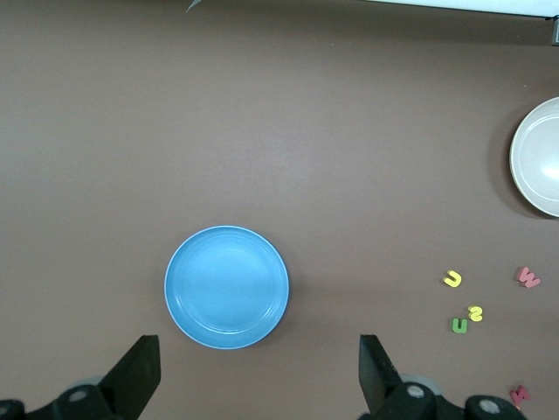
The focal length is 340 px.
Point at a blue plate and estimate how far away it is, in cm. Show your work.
Pixel: (225, 277)
Edge pixels: (165, 287), (288, 287)
Size in the image = 288 − 165 = 123 px
True size ≈ 19.9 cm
Distance from the camera = focal length × true size ÷ size in the image = 340 × 19.9 ÷ 123 = 55.0 cm
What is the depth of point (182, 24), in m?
0.55
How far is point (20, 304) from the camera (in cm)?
55.9
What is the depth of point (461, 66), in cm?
55.7
